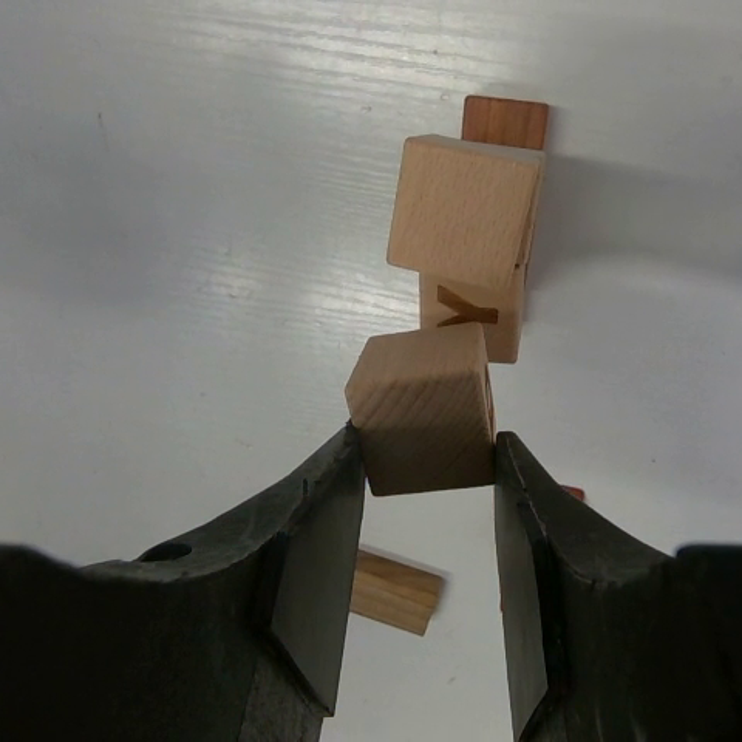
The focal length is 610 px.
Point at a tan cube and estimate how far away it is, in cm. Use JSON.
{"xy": [419, 402], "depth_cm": 13.3}
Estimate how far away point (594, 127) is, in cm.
22.3
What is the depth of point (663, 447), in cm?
26.7
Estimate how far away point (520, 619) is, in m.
0.09
